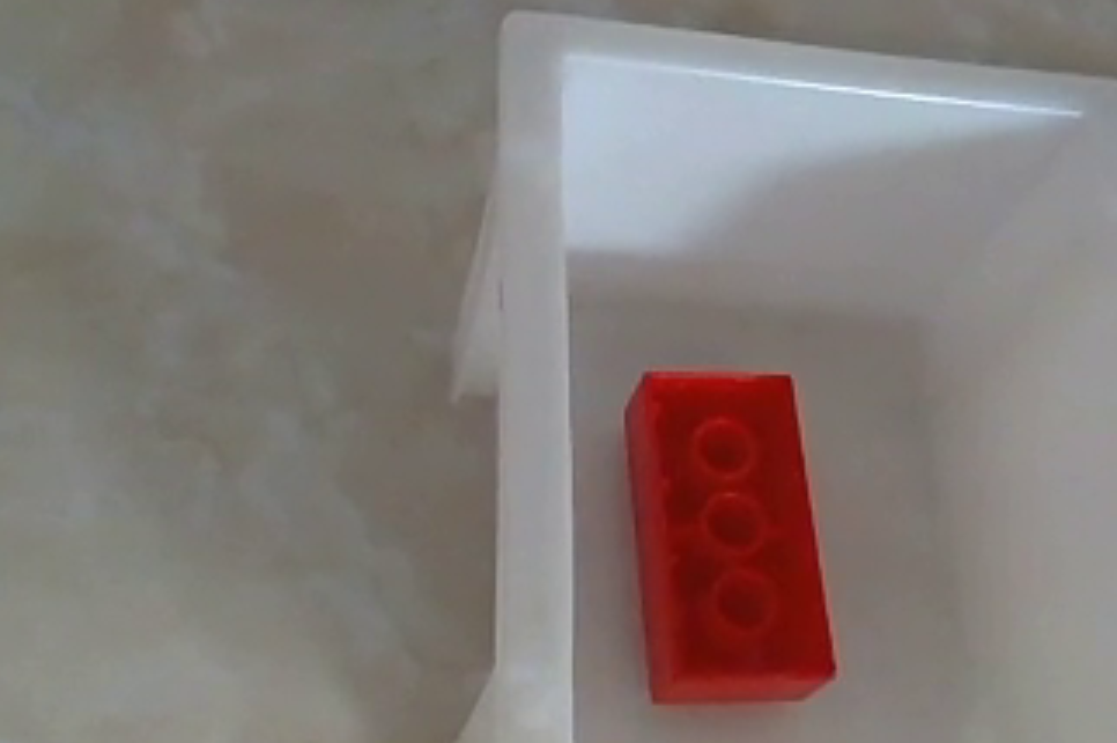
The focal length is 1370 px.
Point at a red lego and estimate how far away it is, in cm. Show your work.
Location: (733, 605)
Edge pixels: (713, 374), (744, 699)
Span in pixels = sqrt((744 - 713)**2 + (699 - 374)**2) = 326 px
True span ~ 6.5 cm
Depth = focal length * true span / span in pixels = 1370 * 6.5 / 326 = 27.3 cm
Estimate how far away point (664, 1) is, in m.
0.354
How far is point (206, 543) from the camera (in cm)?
27.2
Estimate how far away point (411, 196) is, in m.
0.315
